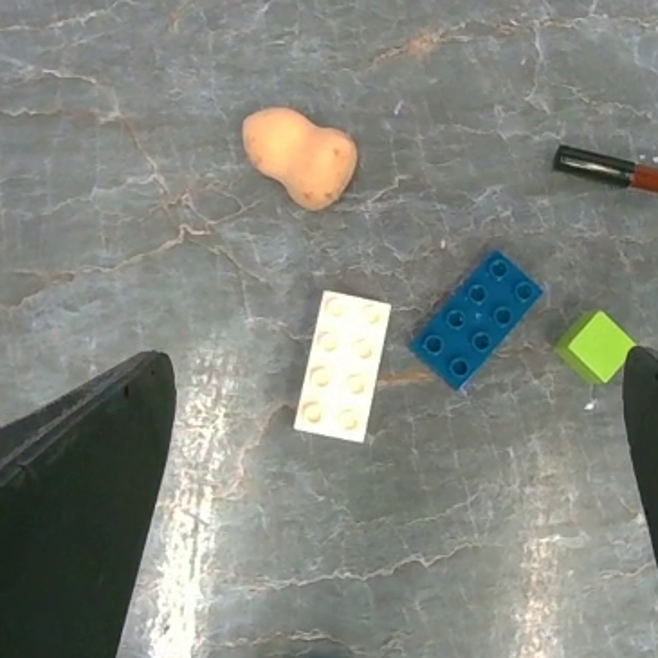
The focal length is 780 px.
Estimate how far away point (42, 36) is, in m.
0.38
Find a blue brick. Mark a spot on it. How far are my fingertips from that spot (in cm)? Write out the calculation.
Where the fingertips would meet: pixel (395, 368), depth ≈ 14.9 cm
Blue brick: pixel (480, 314), depth ≈ 37.1 cm
Forward = object depth - fingertip depth = 37.1 - 14.9 = 22.2 cm
Right of the fingertips ≈ 3.8 cm
Down from the fingertips ≈ 0.2 cm
Straight-line distance = sqrt(forward^2 + right^2 + down^2) = sqrt(22.2^2 + 3.8^2 + 0.2^2) = 22.5 cm
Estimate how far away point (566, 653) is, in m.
0.36
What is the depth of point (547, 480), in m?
0.37
